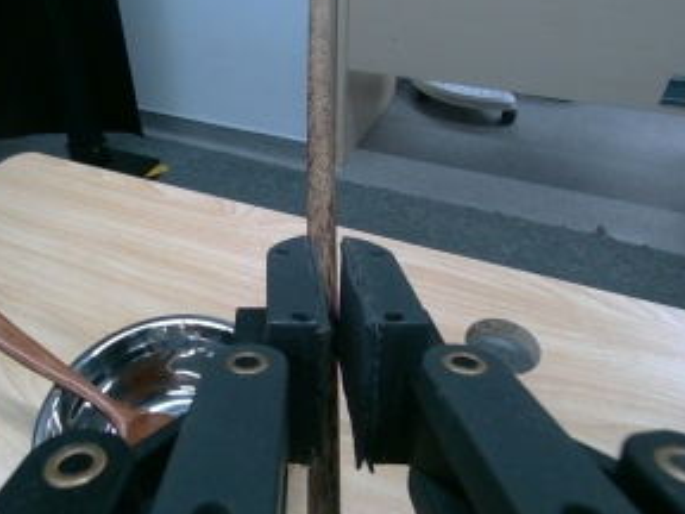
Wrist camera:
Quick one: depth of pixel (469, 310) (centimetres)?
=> I'd say 39.9 cm.
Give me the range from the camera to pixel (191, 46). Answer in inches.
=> 62.5 in or so.
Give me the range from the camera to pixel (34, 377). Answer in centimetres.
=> Estimated at 33.3 cm.
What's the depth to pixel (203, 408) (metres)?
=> I'd estimate 0.059 m.
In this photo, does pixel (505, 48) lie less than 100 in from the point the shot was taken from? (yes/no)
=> yes
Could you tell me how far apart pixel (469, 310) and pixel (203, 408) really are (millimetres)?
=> Looks like 357 mm.
